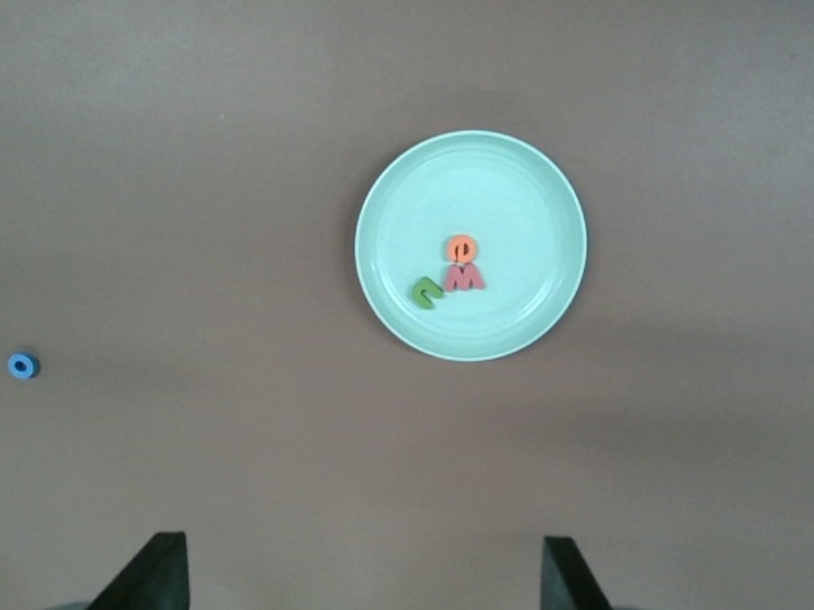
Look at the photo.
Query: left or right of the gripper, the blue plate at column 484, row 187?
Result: Right for the blue plate at column 484, row 187.
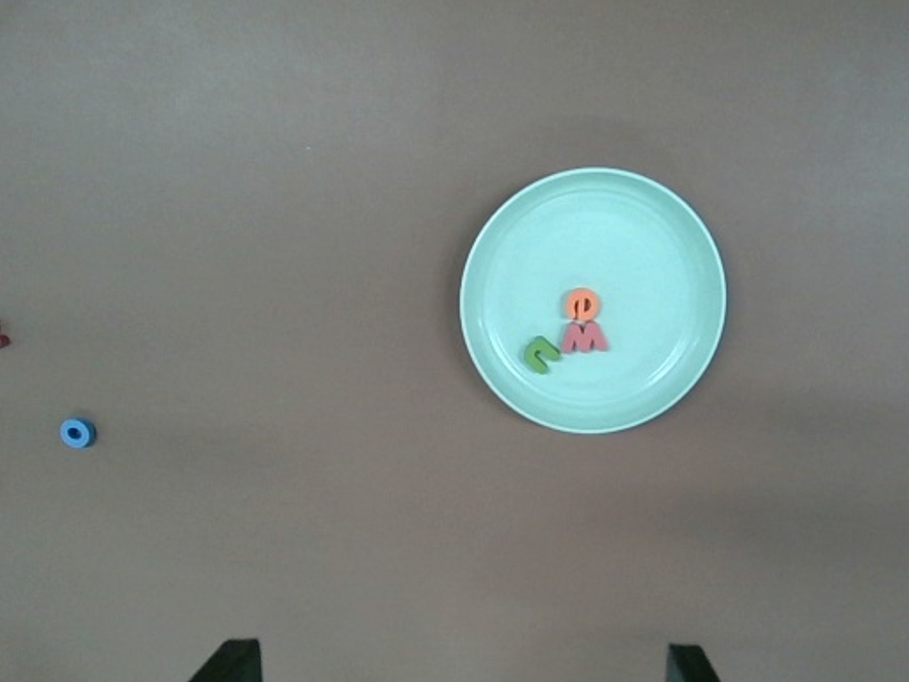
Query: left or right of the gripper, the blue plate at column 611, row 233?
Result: Right for the blue plate at column 611, row 233.
